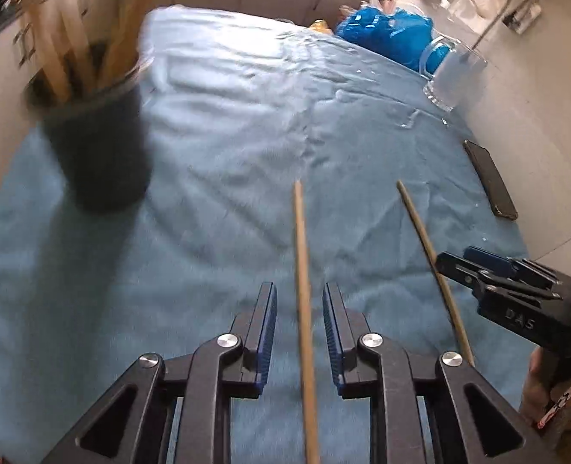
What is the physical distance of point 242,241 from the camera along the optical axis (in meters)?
0.19

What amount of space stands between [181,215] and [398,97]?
394 millimetres

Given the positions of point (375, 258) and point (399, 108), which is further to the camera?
point (399, 108)

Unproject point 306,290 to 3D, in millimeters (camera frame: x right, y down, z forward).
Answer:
(15, 41, 181)

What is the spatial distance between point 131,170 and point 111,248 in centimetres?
5.5

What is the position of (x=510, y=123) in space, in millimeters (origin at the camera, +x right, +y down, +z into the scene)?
(530, -254, 413)

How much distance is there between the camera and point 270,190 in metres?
0.21

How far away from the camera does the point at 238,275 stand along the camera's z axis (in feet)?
0.57

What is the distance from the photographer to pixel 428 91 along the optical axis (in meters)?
0.44

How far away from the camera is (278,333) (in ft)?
0.53

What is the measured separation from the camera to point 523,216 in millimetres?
396

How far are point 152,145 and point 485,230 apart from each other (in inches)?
16.02

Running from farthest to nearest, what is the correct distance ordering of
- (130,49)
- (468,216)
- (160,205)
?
(468,216) > (160,205) > (130,49)

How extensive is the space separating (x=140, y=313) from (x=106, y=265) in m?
0.04

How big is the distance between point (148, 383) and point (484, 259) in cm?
26.5

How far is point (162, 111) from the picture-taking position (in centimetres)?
21.9

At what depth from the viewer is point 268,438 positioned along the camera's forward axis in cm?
12.6

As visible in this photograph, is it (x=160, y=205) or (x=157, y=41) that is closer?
(x=160, y=205)

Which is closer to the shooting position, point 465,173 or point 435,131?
point 465,173

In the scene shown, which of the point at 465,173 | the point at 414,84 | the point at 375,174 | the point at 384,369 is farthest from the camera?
the point at 414,84

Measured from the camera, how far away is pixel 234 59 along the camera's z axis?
296 mm

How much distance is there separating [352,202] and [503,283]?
14.8cm

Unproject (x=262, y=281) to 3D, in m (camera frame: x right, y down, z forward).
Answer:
(-0.016, 0.033, 0.177)
